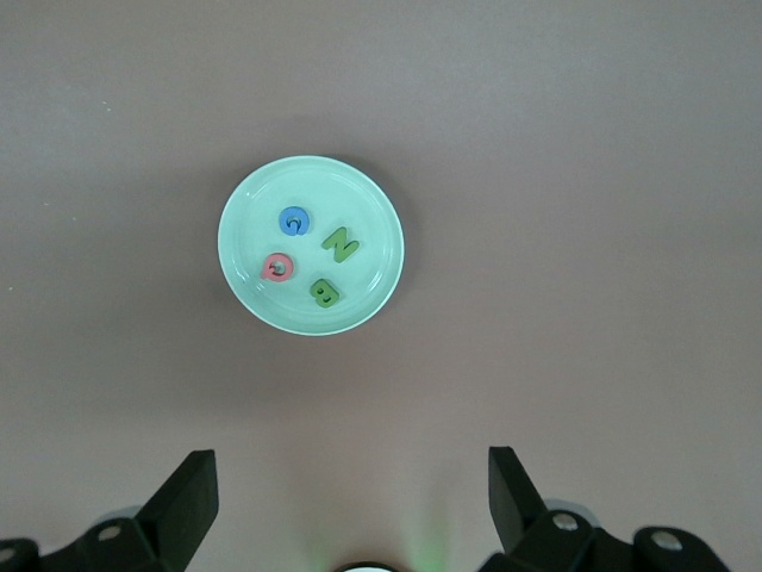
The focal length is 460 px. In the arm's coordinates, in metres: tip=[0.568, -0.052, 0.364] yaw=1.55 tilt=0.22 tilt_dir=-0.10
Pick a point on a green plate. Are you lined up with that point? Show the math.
Green plate: pixel (311, 243)
Spot straight below the gripper: (375, 233)
Gap right in the image ≈ -0.072 m
Gap up in the image ≈ -0.011 m
Image right, in the arm's axes = (cos(yaw), sin(yaw)) = (cos(1.55), sin(1.55)) = (0.021, 1.000)
Image up, in the arm's axes = (-sin(yaw), cos(yaw)) = (-1.000, 0.021)
Move = gap right · image right + gap up · image up = -0.072 · (0.021, 1.000) + (-0.011) · (-1.000, 0.021) = (0.009, -0.072) m
New position = tip + move = (0.568, -0.052) + (0.009, -0.072) = (0.577, -0.124) m
Distance to move = √(0.009² + (-0.072)²) = 0.073 m
Lined up (within 0.02 m)? 0.073 ≥ 0.02, so no
